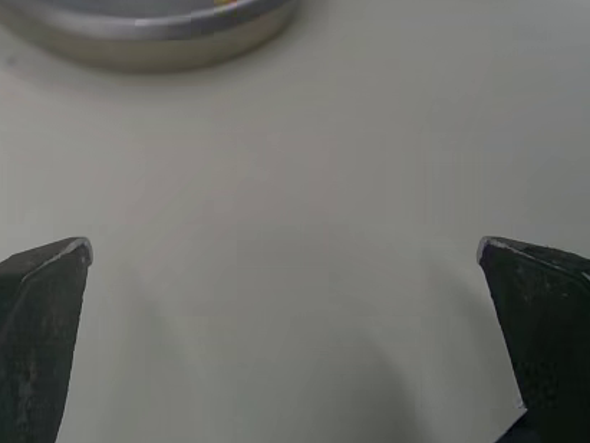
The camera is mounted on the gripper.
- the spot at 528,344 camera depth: 90 mm
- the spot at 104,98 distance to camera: 162 mm
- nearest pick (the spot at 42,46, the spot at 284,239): The spot at 284,239
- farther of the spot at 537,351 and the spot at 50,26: The spot at 50,26
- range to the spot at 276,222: 147 mm
